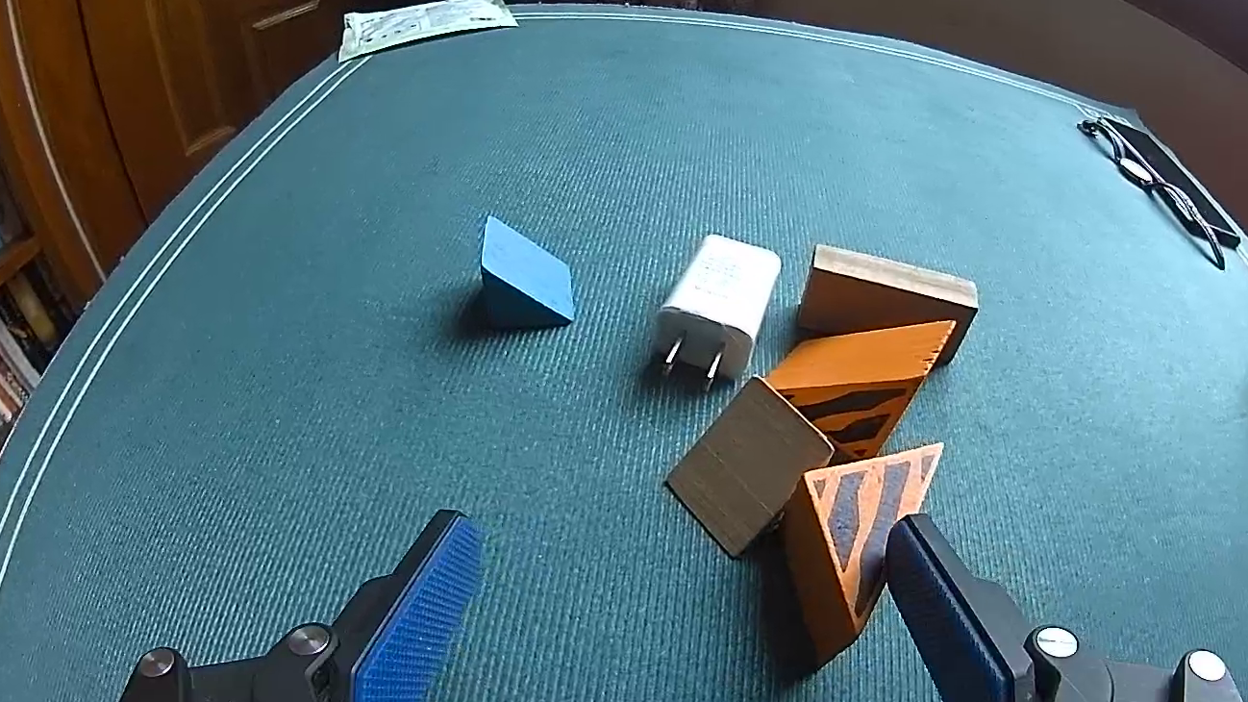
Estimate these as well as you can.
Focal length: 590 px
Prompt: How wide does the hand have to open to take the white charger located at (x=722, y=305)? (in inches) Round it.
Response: 1

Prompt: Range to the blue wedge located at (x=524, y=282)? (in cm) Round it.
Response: 19

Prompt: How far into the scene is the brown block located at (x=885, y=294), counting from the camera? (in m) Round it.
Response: 0.19

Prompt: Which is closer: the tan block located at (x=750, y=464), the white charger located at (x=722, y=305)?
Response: tan block

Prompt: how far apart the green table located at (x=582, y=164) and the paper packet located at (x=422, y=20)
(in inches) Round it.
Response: 11

